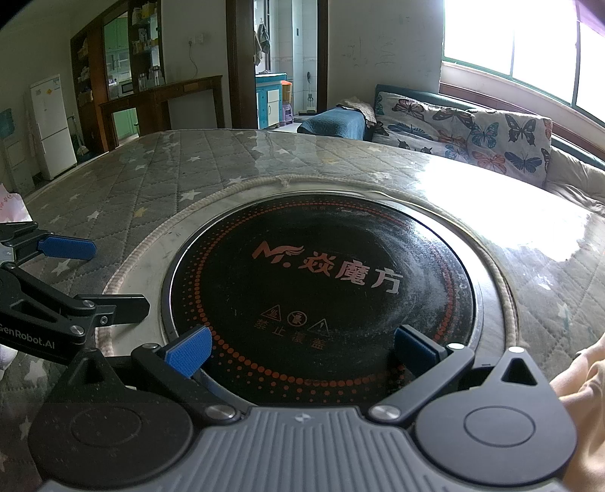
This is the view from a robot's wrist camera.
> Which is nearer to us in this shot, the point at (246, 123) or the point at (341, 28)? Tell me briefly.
Going with the point at (341, 28).
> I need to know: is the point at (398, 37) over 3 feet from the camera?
yes
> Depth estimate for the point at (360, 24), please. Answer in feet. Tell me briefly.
4 feet.
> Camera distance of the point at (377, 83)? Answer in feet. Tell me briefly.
5 feet.
